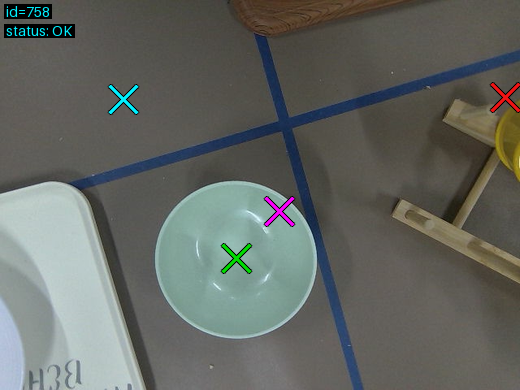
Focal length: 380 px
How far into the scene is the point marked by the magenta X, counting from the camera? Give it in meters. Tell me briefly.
Maybe 0.330 m.
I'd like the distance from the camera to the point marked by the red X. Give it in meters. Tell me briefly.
Roughly 0.352 m.
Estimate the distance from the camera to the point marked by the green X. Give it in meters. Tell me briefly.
Looks like 0.357 m.
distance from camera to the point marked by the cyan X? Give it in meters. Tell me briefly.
Looks like 0.356 m.
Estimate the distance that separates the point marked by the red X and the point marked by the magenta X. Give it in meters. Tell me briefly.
Close to 0.239 m.
